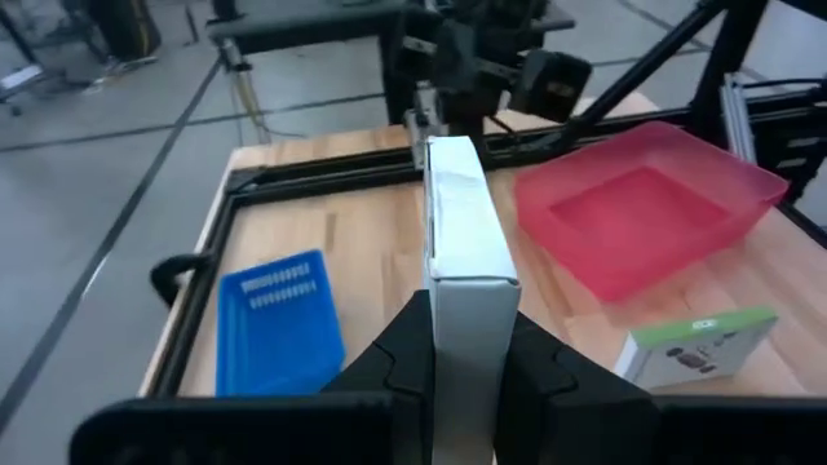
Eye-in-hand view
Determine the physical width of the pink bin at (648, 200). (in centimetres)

26.7 centimetres

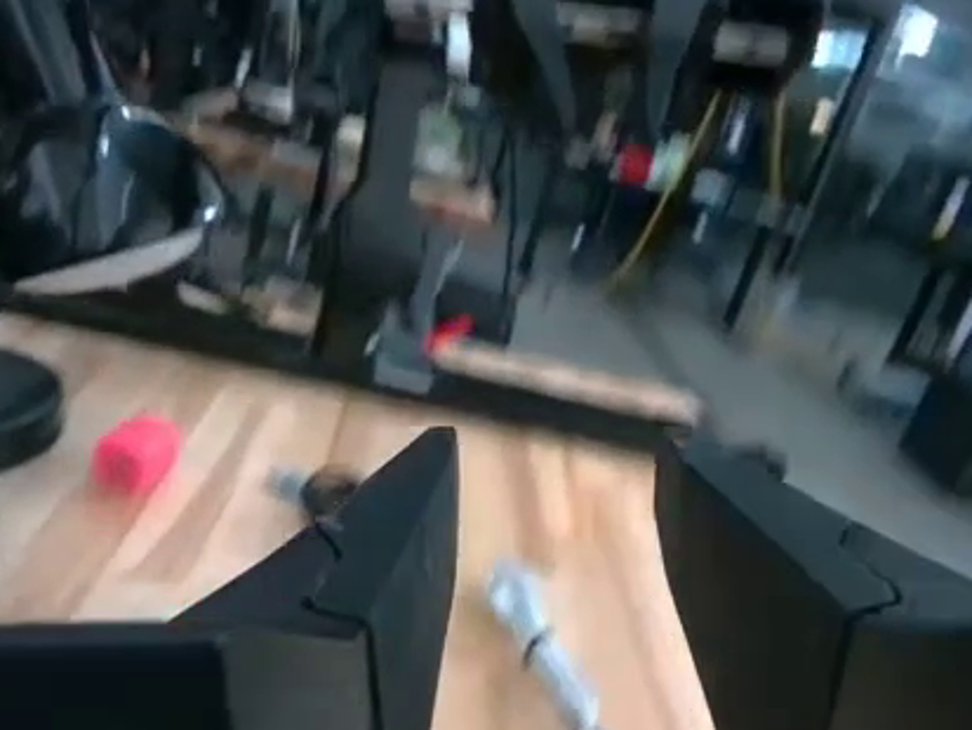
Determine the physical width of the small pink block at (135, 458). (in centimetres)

4.4 centimetres

